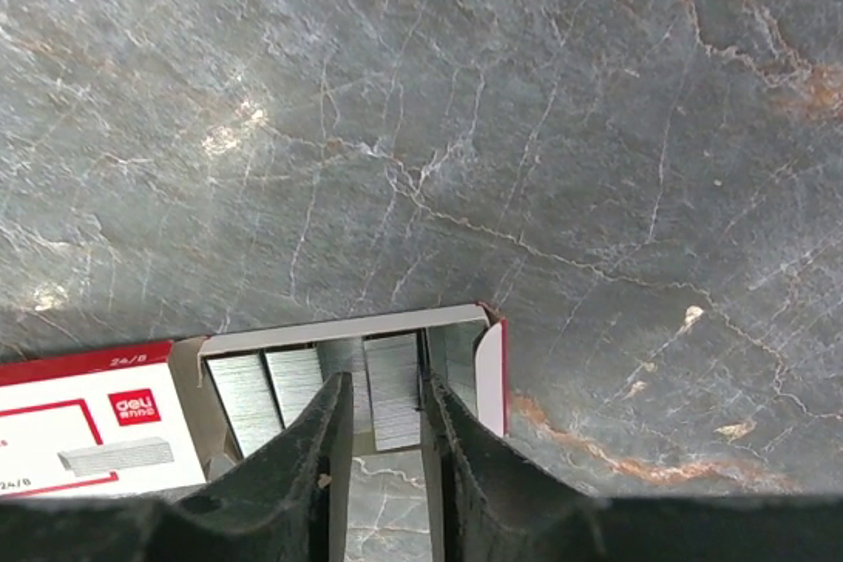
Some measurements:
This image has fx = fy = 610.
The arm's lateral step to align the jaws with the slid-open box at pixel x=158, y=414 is 0.055 meters to the left.
